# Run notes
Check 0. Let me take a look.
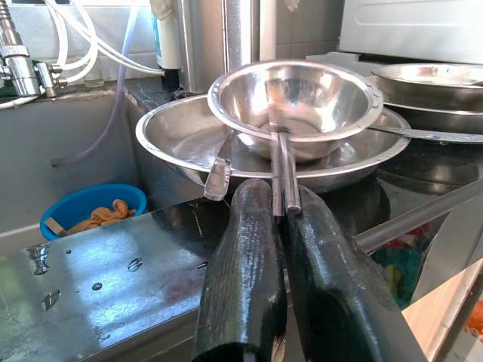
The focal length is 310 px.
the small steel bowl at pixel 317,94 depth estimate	0.224m
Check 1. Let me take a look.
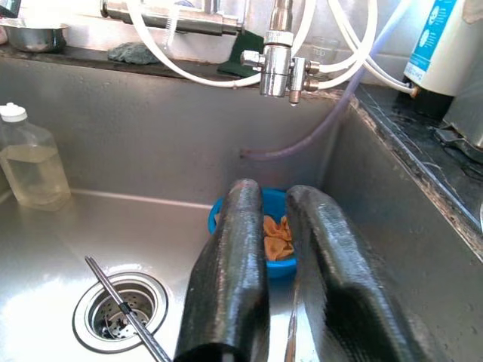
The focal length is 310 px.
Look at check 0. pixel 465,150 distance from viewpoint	0.245m
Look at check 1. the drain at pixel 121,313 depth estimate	0.362m
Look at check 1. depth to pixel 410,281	0.221m
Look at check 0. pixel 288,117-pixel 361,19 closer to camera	pixel 288,117
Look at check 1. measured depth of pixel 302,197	0.085m
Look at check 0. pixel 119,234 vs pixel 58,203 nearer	pixel 119,234
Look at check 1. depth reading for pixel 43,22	0.432m
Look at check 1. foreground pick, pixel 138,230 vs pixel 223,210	pixel 223,210
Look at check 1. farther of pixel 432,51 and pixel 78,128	pixel 78,128
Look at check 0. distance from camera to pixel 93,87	0.518m
